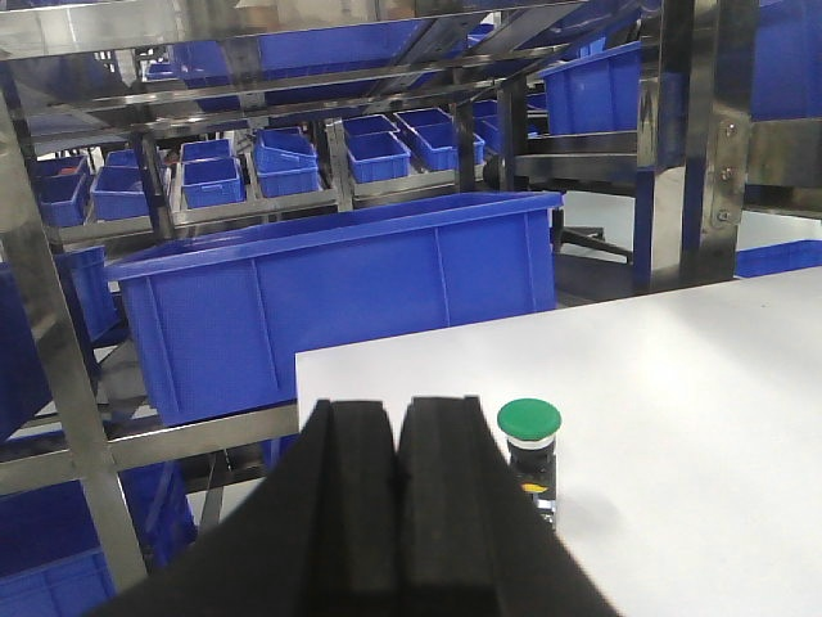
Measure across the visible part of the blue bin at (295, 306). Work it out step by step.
True size ≈ 43.9 cm
Opposite edges: (136, 341), (550, 252)
Apparent size = √((550 − 136)² + (341 − 252)²) = 423 px
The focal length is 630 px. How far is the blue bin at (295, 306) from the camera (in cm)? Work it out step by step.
Depth = focal length × true size ÷ apparent size = 630 × 43.9 ÷ 423 = 65.4 cm
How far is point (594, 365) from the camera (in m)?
0.56
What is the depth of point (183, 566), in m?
0.07
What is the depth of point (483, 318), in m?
0.69
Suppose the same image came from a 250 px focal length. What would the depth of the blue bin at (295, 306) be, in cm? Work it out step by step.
Depth = focal length × true size ÷ apparent size = 250 × 43.9 ÷ 423 = 25.9 cm
